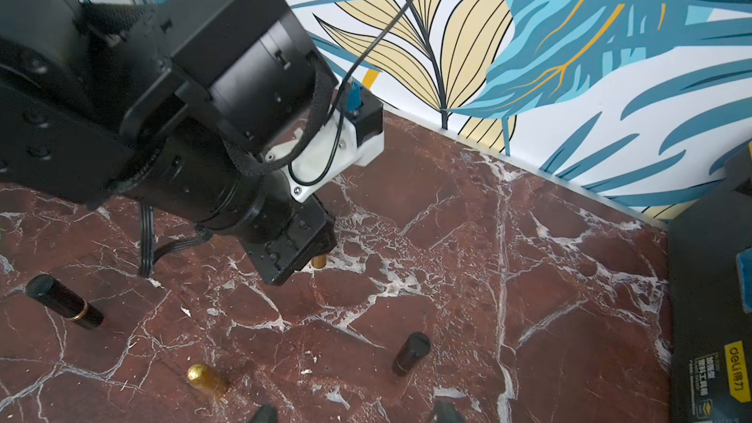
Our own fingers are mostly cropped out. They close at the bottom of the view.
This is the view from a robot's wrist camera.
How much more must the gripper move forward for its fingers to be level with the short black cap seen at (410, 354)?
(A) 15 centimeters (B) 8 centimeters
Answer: A
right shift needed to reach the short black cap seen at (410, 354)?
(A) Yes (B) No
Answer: A
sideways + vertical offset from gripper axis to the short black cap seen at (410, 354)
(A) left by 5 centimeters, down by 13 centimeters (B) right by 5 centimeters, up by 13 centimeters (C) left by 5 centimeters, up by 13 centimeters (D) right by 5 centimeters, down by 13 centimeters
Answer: D
